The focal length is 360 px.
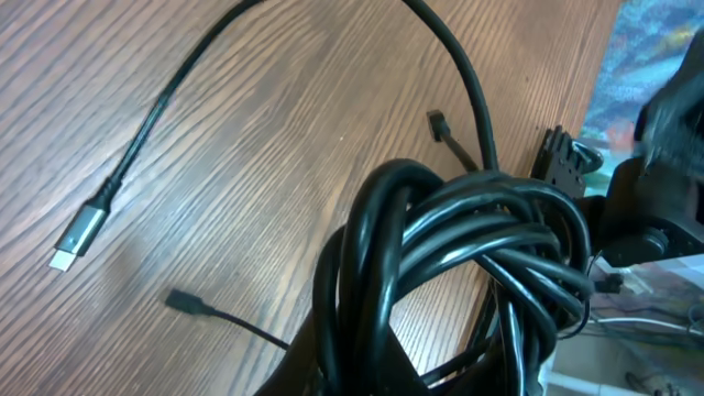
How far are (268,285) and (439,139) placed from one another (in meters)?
0.238

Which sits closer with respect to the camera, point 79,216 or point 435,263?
point 435,263

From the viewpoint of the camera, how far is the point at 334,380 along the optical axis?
67 mm

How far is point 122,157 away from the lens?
0.258m

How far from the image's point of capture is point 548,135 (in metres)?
0.478

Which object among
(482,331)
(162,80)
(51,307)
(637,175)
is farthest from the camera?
(482,331)

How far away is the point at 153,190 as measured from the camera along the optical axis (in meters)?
0.263

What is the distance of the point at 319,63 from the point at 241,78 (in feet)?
0.260

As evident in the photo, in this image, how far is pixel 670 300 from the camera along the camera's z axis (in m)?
1.236

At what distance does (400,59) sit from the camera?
1.288 feet

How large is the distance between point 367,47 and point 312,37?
0.061 metres

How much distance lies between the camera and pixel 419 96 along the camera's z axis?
0.395 metres

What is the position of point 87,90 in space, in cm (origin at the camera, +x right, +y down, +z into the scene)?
(-19.2, -7.8, 25.6)

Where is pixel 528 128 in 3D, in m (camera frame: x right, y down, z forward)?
(0.231, -0.093, 0.469)

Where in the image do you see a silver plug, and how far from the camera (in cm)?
(75, 244), 23.6 cm

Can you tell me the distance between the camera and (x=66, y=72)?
0.827 feet

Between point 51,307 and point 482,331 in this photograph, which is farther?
point 482,331

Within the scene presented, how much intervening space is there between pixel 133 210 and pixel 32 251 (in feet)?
0.200
